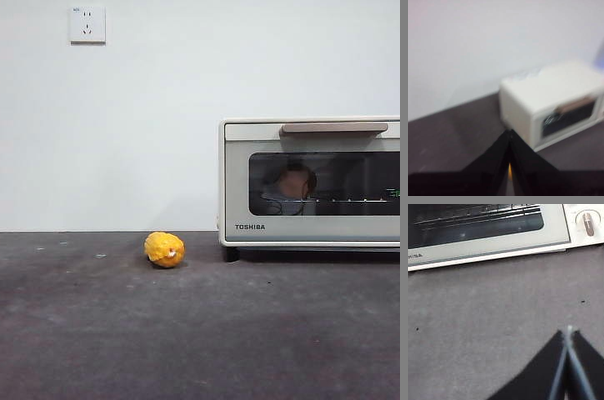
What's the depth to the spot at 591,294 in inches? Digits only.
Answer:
20.9
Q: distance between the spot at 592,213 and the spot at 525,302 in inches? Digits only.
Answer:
6.5
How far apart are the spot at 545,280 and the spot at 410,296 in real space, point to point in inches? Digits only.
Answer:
8.5
